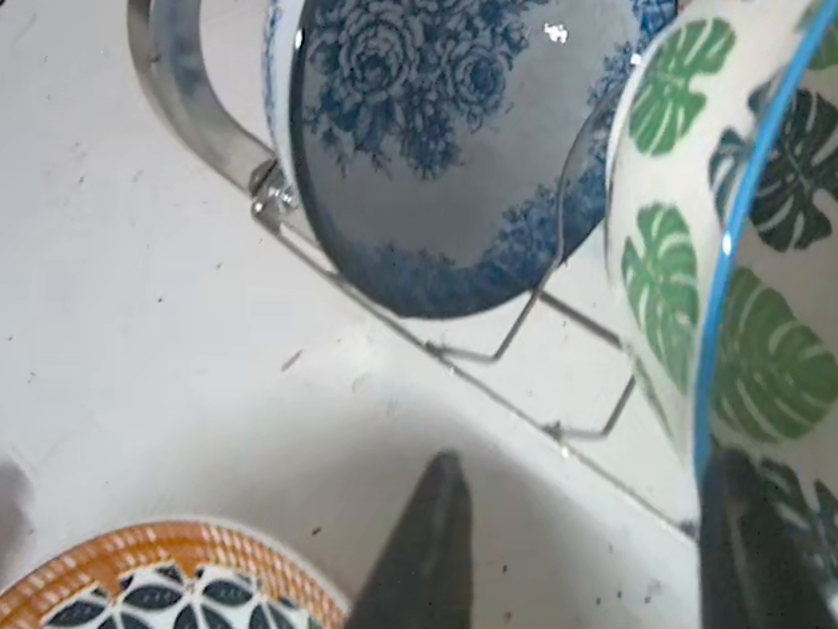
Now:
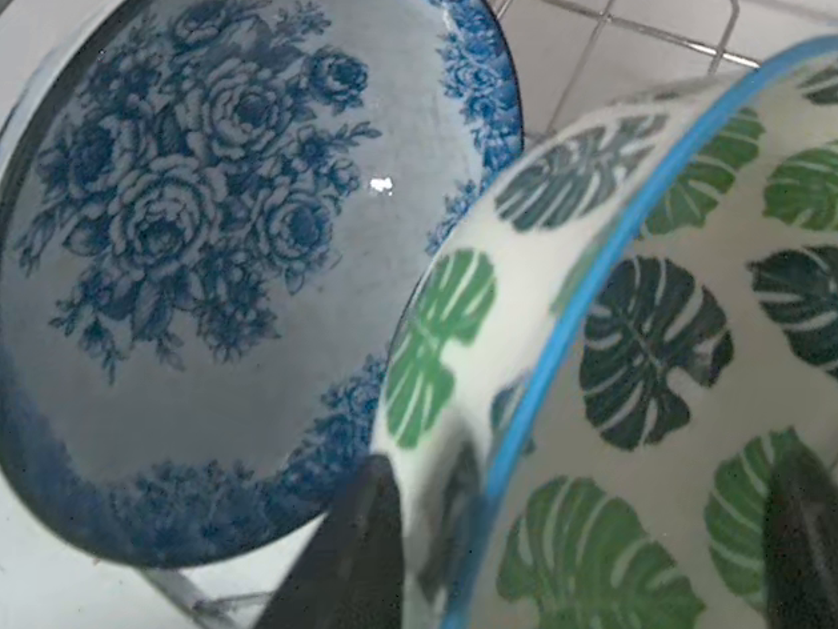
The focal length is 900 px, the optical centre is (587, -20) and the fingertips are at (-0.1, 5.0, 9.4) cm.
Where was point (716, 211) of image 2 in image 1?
out of view
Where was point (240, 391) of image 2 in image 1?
[438, 202]
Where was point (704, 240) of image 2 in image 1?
out of view
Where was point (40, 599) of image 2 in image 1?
[236, 395]
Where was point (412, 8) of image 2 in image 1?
out of view
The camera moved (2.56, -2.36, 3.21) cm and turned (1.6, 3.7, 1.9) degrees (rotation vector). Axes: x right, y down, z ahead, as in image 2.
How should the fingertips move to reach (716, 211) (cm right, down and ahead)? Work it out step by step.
Same point in image 1: out of view, so can't triangulate
Depth ≈ 17.6 cm
Right of the camera ≈ 2.5 cm
Down from the camera ≈ 4.2 cm
Offset = (right, down, depth) − fingertips = (2.5, 4.2, 17.6) − (-0.1, 5.0, 9.4) = (2.6, -0.8, 8.2) cm
Between the fingers? no
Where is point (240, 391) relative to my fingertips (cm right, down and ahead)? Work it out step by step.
Same point in image 1: (438, 202)
Lens distortion: small
Corrected for the turn = (438, 202) rotated by (-1.6, -3.7, -1.9) degrees = (384, 238)
Shift in y = 238 − 391 = -153 px
Pixels from centre = 238 − (-20) = 258 px
Depth = (focal length × move down − pixels from centre × move ahead) / shift = (900 × (-2.36) − 258 × 3.21) / (-153) = (-2124 − 828.18) / (-153) = -2952.18 / (-153) = 19.3 cm
Right of the camera ≈ -7.5 cm
Down from the camera ≈ 8.3 cm
Offset = (right, down, depth) − fingertips = (-7.5, 8.3, 19.3) − (-0.1, 5.0, 9.4) = (-7.4, 3.3, 9.9) cm
Between the fingers? no
